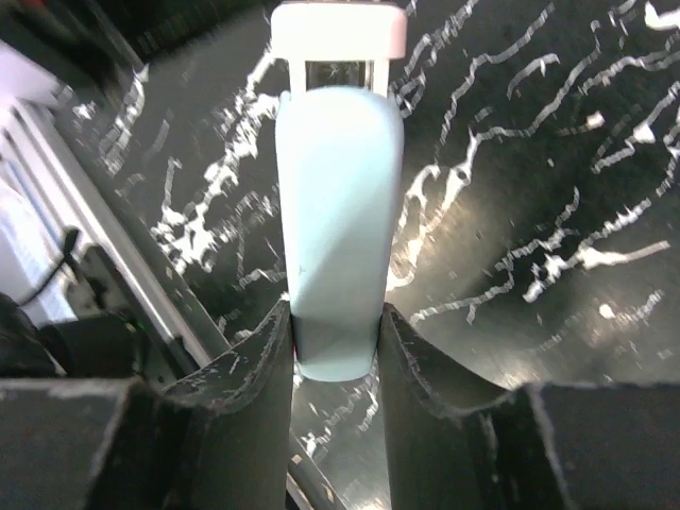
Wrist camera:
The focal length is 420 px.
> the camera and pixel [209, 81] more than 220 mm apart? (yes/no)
Yes
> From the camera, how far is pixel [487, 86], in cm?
Approximately 21.9 cm
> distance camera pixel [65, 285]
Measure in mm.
Approximately 399 mm
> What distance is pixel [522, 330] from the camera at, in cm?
Approximately 21.4 cm
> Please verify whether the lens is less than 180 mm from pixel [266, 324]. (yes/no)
Yes
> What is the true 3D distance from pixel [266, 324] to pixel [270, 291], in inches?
Approximately 7.0 in
